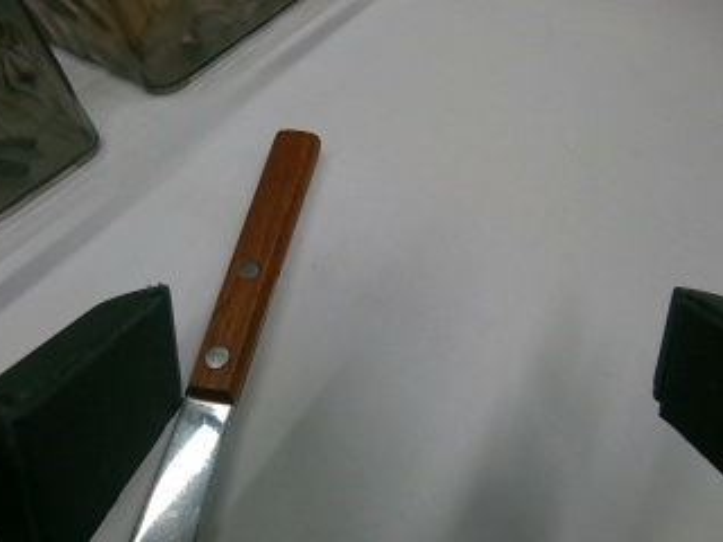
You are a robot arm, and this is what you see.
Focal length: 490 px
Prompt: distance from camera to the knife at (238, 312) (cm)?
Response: 13.4 cm from the camera.

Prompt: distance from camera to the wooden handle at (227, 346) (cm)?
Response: 12.8 cm from the camera.

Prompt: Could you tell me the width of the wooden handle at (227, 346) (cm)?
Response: Around 1.3 cm across.

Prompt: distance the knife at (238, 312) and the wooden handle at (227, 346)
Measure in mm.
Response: It comes to 10 mm.

